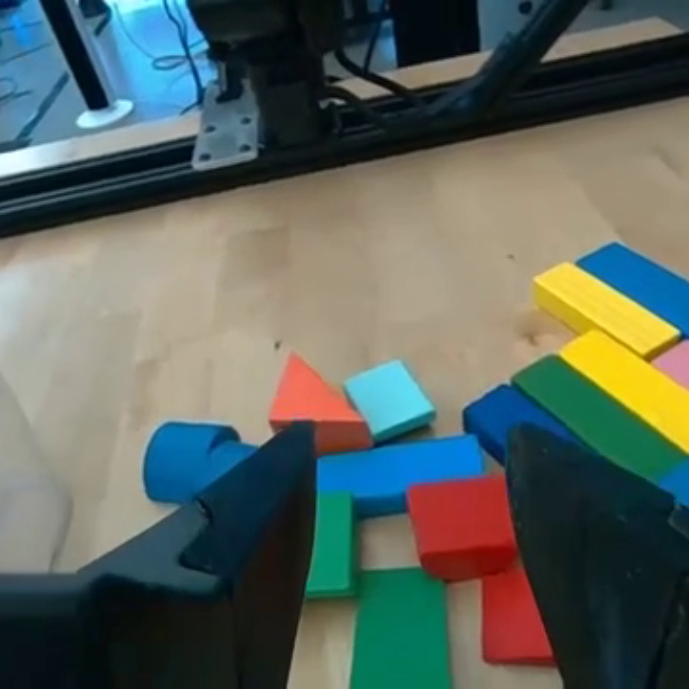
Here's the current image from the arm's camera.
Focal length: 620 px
Prompt: If the long green block located at (400, 642) were pushed straight toward the yellow block located at (665, 404), which way would it move from the camera's view, right or left?
Response: right

Prompt: Putting the yellow block located at (665, 404) into the spot the long green block located at (400, 642) currently occupies means moving it which way in the image, left or right?
Response: left

Prompt: If the photo were flipped upside down, which of the short blue block located at (376, 471) or the long green block located at (400, 642) would end up nearer the top edge?
Response: the long green block

